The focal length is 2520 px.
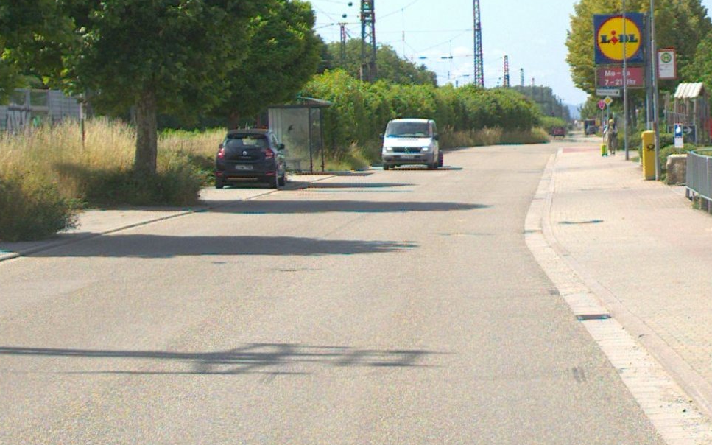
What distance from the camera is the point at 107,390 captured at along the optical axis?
1552 cm

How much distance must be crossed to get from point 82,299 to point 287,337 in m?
5.03

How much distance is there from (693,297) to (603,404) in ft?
29.3

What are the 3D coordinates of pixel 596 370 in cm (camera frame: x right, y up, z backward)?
(158, -97, -1665)

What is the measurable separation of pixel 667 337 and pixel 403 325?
2733 mm

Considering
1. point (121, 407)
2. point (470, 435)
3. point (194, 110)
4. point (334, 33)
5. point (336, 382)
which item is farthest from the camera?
point (334, 33)

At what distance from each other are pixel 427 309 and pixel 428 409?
26.9ft

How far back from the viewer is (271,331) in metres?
20.2

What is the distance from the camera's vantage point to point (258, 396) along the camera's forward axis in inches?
592

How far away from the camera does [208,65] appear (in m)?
54.0

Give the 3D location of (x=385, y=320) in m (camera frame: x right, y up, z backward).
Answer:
(0.25, -0.81, -21.00)

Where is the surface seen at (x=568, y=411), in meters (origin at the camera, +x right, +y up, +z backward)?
(1.19, -1.05, -14.15)

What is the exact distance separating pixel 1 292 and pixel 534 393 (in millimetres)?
11019

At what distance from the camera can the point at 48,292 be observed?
25.0 metres

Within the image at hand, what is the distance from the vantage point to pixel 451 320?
21041 millimetres

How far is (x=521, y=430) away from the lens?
13.3 metres

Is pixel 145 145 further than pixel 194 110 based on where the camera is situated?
Yes

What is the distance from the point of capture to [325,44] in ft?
232

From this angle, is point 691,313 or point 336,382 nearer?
point 336,382

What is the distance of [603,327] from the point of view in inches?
804

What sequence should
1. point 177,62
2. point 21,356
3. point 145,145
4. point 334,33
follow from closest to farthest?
1. point 21,356
2. point 177,62
3. point 145,145
4. point 334,33

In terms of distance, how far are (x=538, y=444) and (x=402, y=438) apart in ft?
2.30

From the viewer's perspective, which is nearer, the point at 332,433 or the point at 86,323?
the point at 332,433
